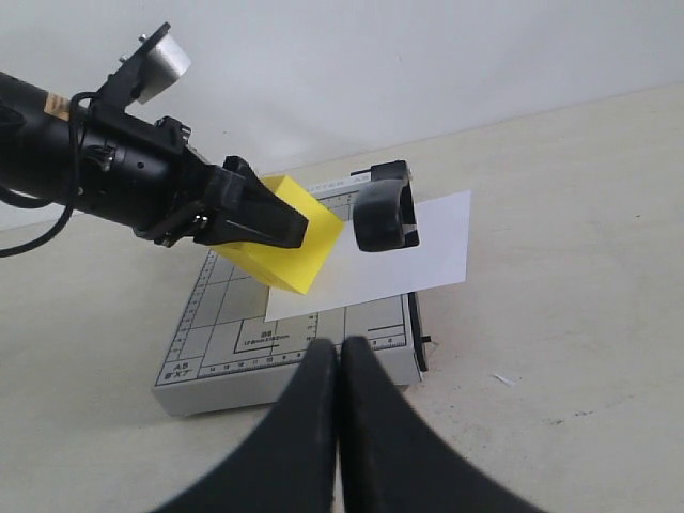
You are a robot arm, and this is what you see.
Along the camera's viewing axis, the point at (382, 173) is 0.49 metres out.
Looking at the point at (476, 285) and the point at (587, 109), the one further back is the point at (587, 109).
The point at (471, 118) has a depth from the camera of 0.61 metres.
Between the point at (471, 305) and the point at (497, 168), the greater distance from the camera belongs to the point at (497, 168).
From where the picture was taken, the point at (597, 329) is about 0.35 metres away.
